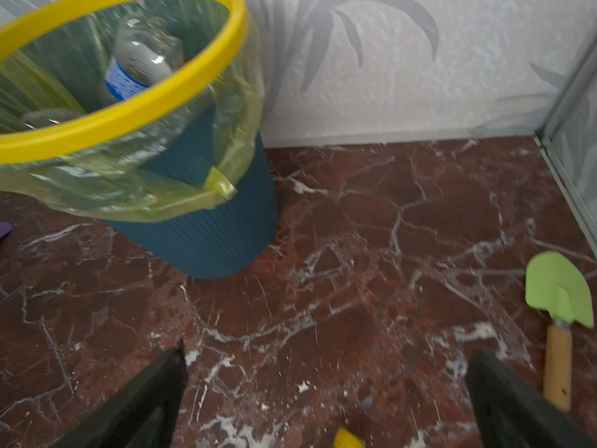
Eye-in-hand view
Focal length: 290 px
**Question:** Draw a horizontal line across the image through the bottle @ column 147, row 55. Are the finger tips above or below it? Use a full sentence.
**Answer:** The finger tips appear below the bottle @ column 147, row 55 in the image.

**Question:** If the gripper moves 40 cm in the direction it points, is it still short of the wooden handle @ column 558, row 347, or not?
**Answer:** Nope

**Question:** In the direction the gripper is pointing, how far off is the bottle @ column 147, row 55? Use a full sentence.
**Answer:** The axial distance from the jaws to the bottle @ column 147, row 55 is 26.7 cm.

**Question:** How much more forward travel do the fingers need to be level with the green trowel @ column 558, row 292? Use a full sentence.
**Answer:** For the fingertips to be even with the green trowel @ column 558, row 292, the arm must advance 21.3 cm.

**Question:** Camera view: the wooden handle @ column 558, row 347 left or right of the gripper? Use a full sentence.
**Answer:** With respect to the fingers, the wooden handle @ column 558, row 347 is located on the right.

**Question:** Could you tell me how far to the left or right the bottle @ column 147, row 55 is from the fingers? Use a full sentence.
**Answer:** The horizontal offset in the image from the tool tip to the bottle @ column 147, row 55 is 17.6 cm to the left.

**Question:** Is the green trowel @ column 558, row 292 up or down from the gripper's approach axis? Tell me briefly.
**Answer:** Go down.

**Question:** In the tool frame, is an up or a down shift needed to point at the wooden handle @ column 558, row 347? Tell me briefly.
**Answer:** The gripper should go down.

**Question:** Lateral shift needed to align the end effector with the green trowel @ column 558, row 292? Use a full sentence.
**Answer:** The side-to-side move that centers the gripper on the green trowel @ column 558, row 292 is 30.7 cm to the right.

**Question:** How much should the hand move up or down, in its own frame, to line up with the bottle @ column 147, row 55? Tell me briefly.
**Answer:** It's 7.7 cm up in the gripper's frame.

